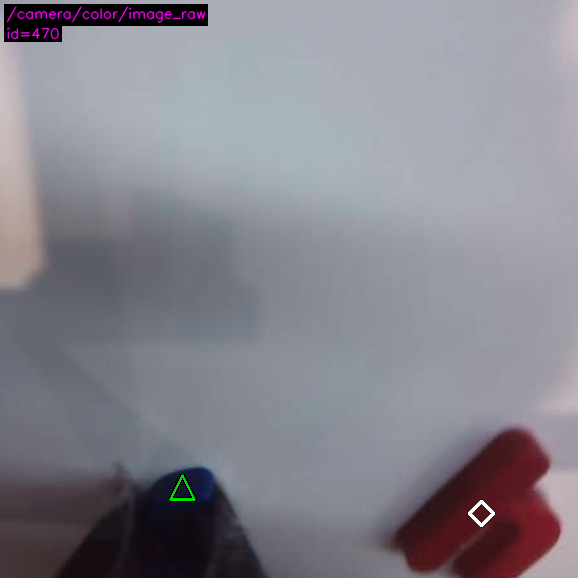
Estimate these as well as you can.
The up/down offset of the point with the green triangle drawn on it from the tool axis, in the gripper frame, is 0.003 m up.
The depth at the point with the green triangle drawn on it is 0.094 m.
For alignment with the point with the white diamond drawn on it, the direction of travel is right.
